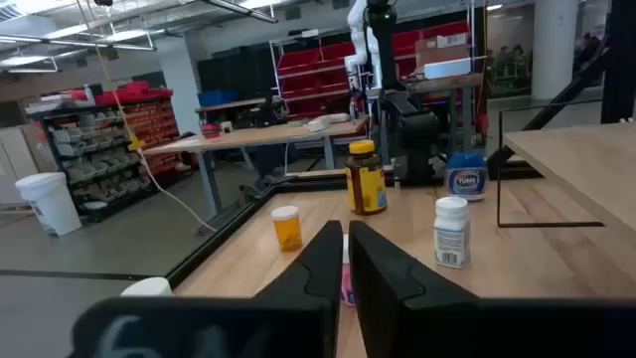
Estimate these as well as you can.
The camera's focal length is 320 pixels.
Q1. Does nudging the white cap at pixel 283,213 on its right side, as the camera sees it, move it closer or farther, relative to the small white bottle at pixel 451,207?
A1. Farther.

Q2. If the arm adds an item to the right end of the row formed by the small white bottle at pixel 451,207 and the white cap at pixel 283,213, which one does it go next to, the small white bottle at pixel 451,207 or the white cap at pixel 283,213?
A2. The small white bottle.

